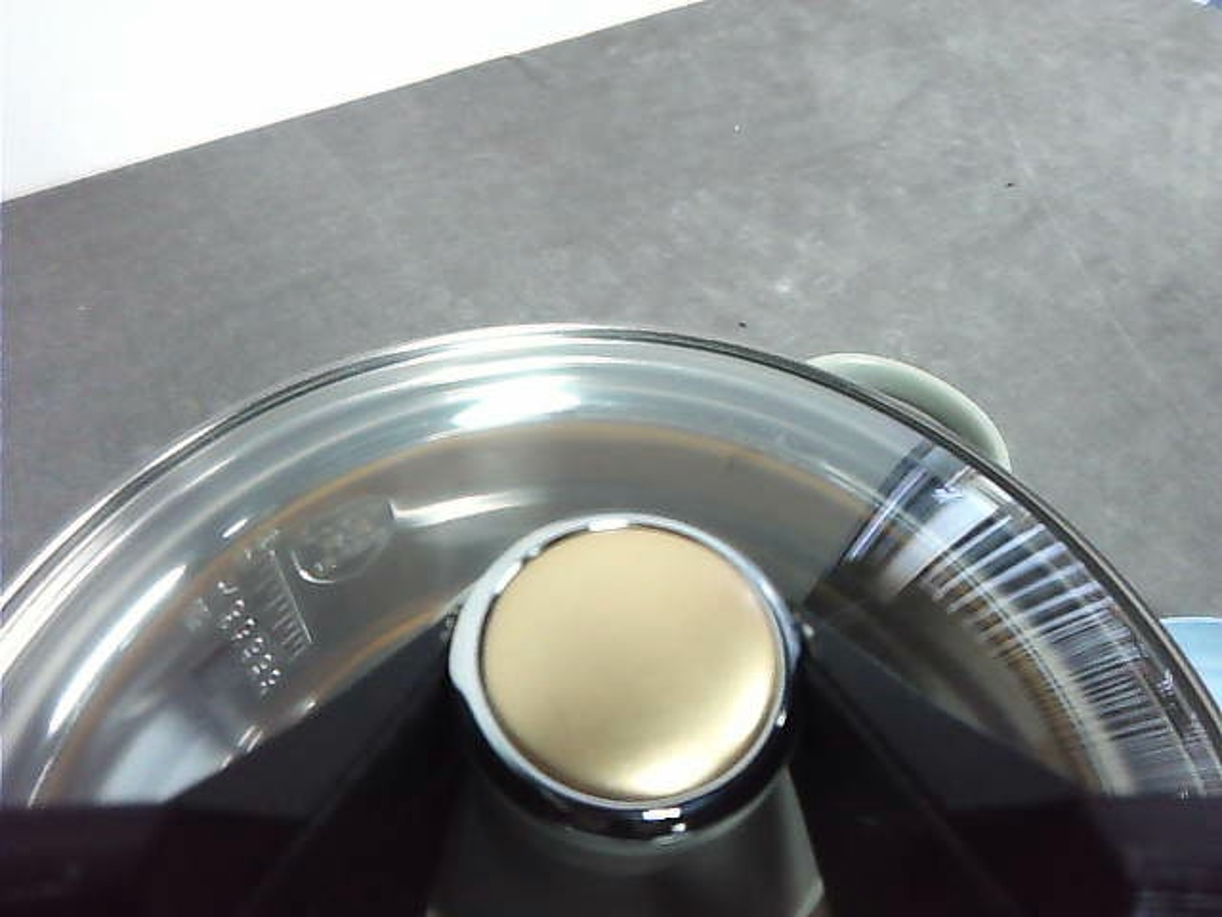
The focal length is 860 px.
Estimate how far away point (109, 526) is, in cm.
15.6
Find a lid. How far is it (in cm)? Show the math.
Pixel: (308, 533)
Edge pixels: (30, 568), (1099, 561)
Size in pixels = sqrt((1099 - 30)^2 + (568 - 561)^2) = 1069 px
Physical size: about 19.0 cm
Distance from the camera = focal length * physical size / size in pixels = 860 * 19.0 / 1069 = 15.3 cm
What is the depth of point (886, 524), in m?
0.17
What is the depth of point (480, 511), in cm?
17.9
